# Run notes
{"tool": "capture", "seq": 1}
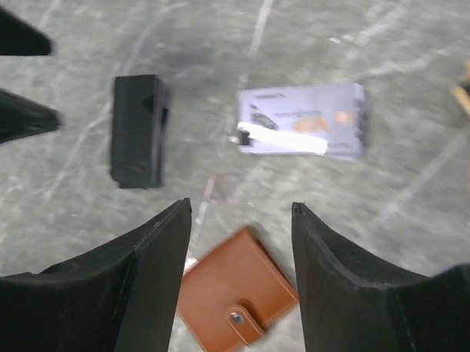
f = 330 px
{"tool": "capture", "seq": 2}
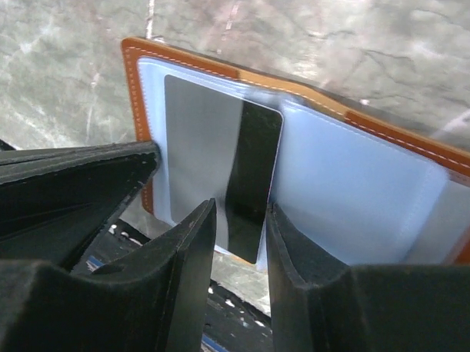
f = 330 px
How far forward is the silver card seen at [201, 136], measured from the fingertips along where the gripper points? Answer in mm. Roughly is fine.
25 millimetres
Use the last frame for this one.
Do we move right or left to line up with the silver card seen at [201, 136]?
Left
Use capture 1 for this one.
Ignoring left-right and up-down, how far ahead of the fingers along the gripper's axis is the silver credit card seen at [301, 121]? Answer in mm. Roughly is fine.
121 millimetres
